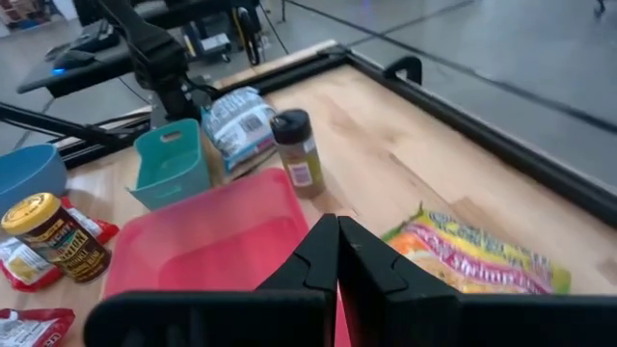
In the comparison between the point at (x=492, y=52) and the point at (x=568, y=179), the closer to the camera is the point at (x=568, y=179).
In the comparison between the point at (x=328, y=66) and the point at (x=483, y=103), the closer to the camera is the point at (x=328, y=66).
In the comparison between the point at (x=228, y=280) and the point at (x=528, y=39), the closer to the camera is the point at (x=228, y=280).
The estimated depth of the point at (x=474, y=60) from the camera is 2.48 m.
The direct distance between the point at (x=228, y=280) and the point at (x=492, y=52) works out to 2.91 m.
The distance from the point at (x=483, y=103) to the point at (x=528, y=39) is 1.07 m.
